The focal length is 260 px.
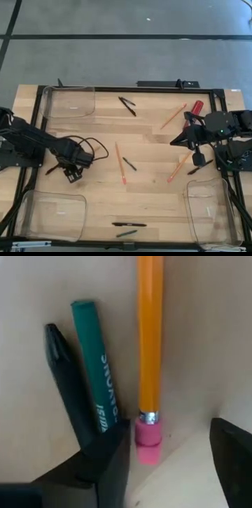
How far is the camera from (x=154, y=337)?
3.41 inches

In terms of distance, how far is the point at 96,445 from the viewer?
79 millimetres

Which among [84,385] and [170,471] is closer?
[84,385]

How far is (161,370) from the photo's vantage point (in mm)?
97

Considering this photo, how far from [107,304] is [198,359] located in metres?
0.037

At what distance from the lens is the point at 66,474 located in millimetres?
61

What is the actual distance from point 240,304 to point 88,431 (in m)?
0.075

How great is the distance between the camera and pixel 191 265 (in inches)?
3.04

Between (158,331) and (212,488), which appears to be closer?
(158,331)

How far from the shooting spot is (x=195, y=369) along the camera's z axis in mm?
95

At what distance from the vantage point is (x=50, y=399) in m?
0.112

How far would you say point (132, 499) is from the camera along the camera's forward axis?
0.140 metres

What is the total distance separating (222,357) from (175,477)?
0.222ft

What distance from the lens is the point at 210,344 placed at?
0.291 feet

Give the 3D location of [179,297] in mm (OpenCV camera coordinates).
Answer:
(17, -27, 82)

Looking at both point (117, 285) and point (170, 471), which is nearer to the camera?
point (117, 285)

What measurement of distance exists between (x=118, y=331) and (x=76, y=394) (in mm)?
30

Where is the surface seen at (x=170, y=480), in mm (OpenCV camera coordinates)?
(23, 50, 128)

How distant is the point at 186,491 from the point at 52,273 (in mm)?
116

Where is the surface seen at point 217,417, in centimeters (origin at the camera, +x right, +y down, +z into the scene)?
(3.8, 1.5, 10.4)
